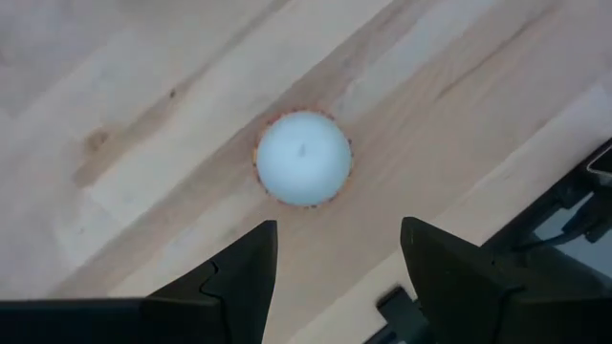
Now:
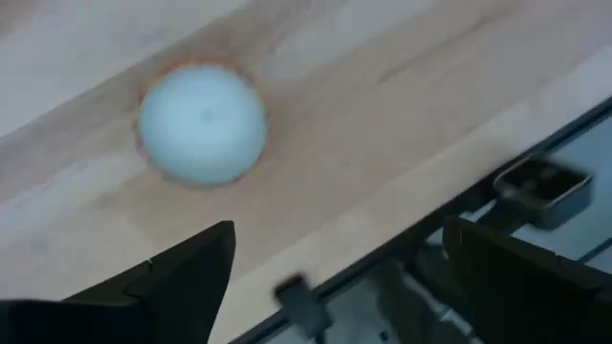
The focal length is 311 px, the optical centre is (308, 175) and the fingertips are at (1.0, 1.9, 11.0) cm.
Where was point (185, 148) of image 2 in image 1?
[290, 179]
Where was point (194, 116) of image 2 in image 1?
[293, 153]
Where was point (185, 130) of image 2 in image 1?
[289, 165]
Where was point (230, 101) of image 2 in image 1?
[319, 137]
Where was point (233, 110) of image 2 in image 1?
[323, 142]
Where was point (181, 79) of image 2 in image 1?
[282, 126]
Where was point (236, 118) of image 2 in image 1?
[325, 150]
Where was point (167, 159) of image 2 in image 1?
[278, 189]
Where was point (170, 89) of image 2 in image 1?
[275, 135]
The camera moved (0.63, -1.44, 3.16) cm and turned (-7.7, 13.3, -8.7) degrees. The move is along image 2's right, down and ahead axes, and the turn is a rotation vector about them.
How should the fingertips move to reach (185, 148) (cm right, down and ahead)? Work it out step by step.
In image 1: (290, 179)
Lens distortion: small
Corrected for the turn = (290, 179) rotated by (7.7, -13.3, 8.7) degrees = (218, 128)
Shift in x = 218 − 185 = 33 px
Pixels from centre = 218 − 308 = -90 px
Depth = (focal length × move right − pixels from centre × move ahead) ÷ shift = (311 × 0.63 − (-90) × 3.16) ÷ 33 = (195.93 − (-284.4)) ÷ 33 = 480.33 ÷ 33 = 14.6 cm
Right of the camera = (x − centre x) × depth ÷ focal length = (185 − 308) × 14.6 ÷ 311 = -5.8 cm
Down from the camera = (y − centre y) × depth ÷ focal length = (148 − 175) × 14.6 ÷ 311 = -1.3 cm
From the fingertips = (right, down, depth) − fingertips = (-5.8, -1.3, 14.6) − (1.0, 1.9, 11.0) = (-6.8, -3.2, 3.6) cm
Between the fingers? no
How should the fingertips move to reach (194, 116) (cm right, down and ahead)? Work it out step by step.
In image 1: (293, 153)
Lens distortion: small
Corrected for the turn = (293, 153) rotated by (7.7, -13.3, 8.7) degrees = (225, 101)
Shift in x = 225 − 194 = 31 px
Pixels from centre = 225 − 308 = -83 px
Depth = (focal length × move right − pixels from centre × move ahead) ÷ shift = (311 × 0.63 − (-83) × 3.16) ÷ 31 = (195.93 − (-262.28)) ÷ 31 = 458.21 ÷ 31 = 14.8 cm
Right of the camera = (x − centre x) × depth ÷ focal length = (194 − 308) × 14.8 ÷ 311 = -5.4 cm
Down from the camera = (y − centre y) × depth ÷ focal length = (116 − 175) × 14.8 ÷ 311 = -2.8 cm
From the fingertips = (right, down, depth) − fingertips = (-5.4, -2.8, 14.8) − (1.0, 1.9, 11.0) = (-6.4, -4.7, 3.8) cm
Between the fingers? no
